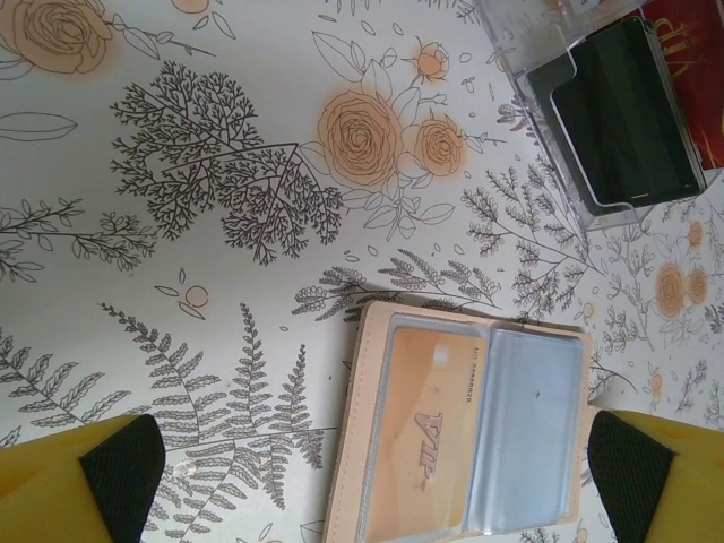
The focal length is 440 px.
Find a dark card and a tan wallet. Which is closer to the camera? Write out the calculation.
Dark card: at (622, 119), depth ≈ 21.6 cm
Tan wallet: at (362, 375), depth ≈ 17.2 cm
Comparison: 17.2 < 21.6
Closer to the camera: tan wallet
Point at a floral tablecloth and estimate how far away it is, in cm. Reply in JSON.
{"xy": [227, 136], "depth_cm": 15.6}
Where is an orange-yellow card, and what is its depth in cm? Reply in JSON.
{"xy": [424, 424], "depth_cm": 18.7}
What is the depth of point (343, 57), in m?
0.179
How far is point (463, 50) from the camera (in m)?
0.212
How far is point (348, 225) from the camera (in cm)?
18.0
